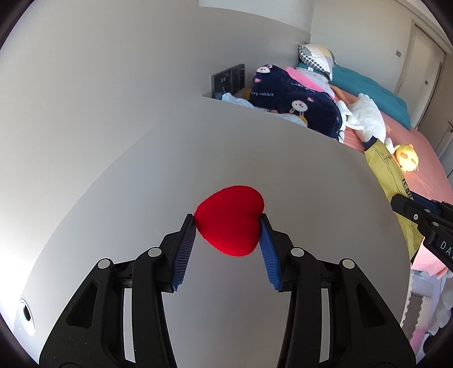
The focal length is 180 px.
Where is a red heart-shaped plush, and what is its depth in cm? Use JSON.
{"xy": [227, 217], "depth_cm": 10.3}
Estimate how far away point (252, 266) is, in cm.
15.1
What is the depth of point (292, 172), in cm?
22.5
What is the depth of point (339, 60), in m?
1.71
